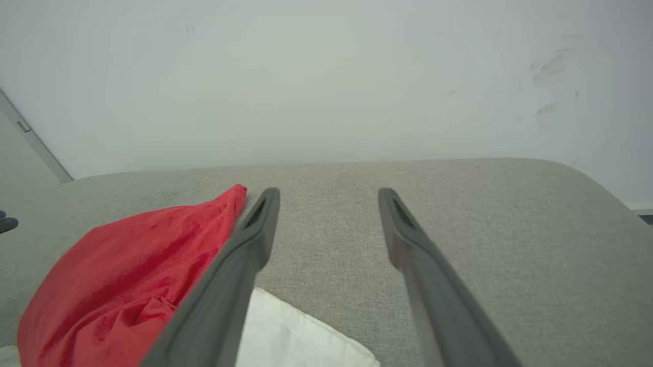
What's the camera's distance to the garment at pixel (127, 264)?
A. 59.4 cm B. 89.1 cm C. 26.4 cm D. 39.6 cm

C

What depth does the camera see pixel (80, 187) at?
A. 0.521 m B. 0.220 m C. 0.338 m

A

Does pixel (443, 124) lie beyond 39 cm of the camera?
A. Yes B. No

A

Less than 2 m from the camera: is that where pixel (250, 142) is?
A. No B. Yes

B

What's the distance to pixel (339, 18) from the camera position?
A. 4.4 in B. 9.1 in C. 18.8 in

C

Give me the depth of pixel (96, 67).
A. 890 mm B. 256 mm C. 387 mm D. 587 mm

D

